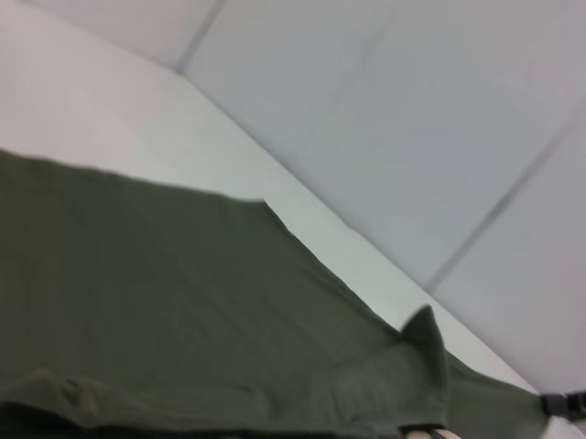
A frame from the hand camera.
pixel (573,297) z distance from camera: 84.4 cm
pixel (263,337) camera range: 45.3 cm
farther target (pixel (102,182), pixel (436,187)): pixel (436,187)
